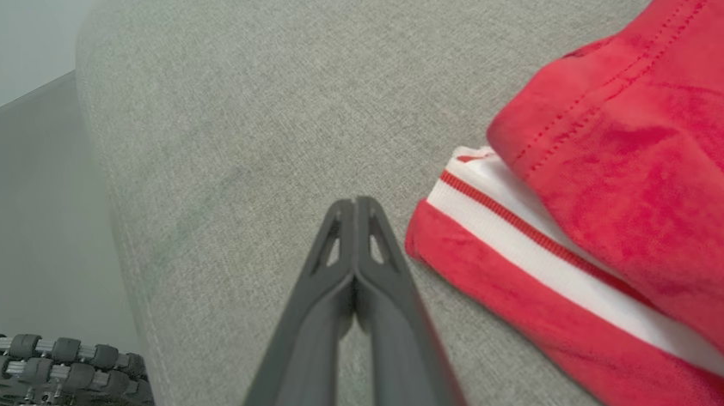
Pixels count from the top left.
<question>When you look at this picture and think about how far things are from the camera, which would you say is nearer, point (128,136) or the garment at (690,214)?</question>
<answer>The garment at (690,214)</answer>
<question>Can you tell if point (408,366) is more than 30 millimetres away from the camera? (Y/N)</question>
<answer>Y</answer>
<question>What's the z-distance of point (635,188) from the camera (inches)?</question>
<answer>4.7 inches</answer>
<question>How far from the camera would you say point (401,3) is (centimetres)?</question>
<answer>24.7 centimetres</answer>
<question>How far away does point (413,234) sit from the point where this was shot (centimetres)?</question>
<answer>14.7 centimetres</answer>
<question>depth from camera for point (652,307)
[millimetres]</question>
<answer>121 millimetres</answer>
